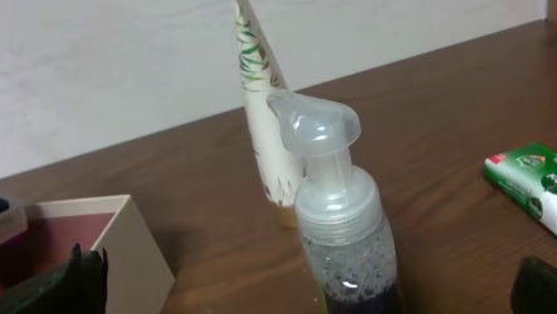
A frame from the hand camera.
Q: Camera-to-surface at (103, 251) range?
A: 278 millimetres
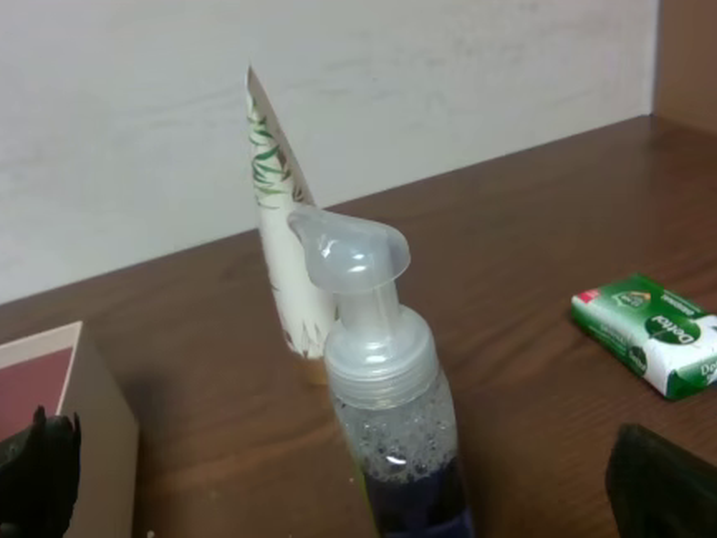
Q: Camera-to-surface at (494, 40) range?
A: 609 millimetres
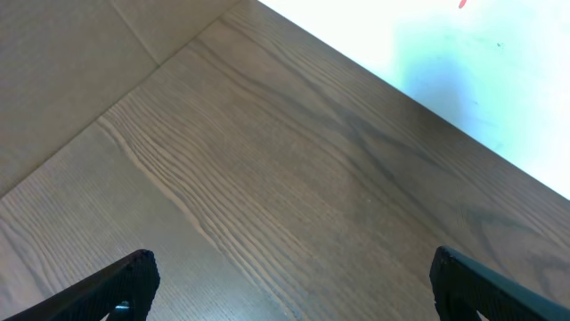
Q: Camera-to-surface at (165, 107) range?
A: 469 millimetres
